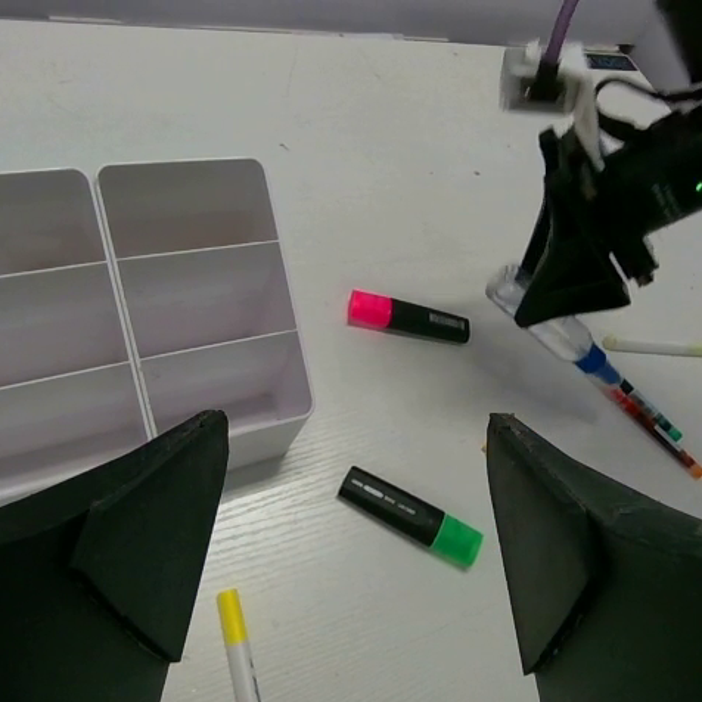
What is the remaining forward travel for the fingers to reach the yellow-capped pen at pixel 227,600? Roughly 2.5 cm
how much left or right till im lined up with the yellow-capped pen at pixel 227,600 8.3 cm left
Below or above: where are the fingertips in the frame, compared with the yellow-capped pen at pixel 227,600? Above
